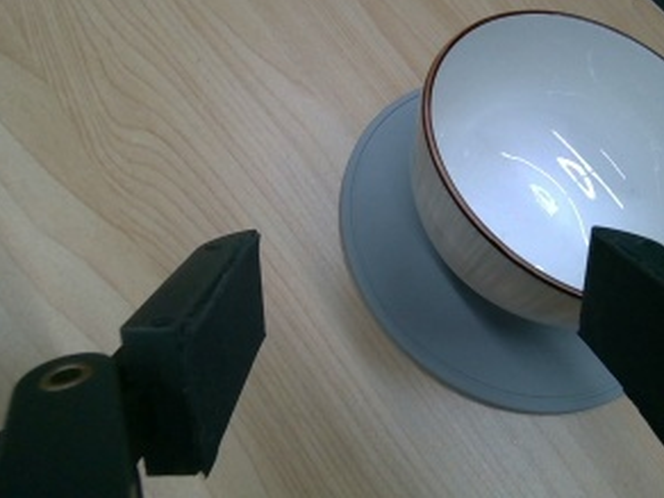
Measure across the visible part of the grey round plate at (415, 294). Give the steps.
True size ≈ 13.1 cm
Edges: (355, 145), (537, 412)
Size in pixels = √((537 - 355)² + (412 - 145)²) = 323 px
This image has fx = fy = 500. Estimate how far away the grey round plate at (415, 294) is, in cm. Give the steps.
Depth = focal length × true size / size in pixels = 500 × 13.1 / 323 = 20.3 cm
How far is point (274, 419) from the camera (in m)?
0.167
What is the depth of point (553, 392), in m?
0.190
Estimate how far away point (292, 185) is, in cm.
20.7
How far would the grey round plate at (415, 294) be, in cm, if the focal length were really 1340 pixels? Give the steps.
Depth = focal length × true size / size in pixels = 1340 × 13.1 / 323 = 54.3 cm
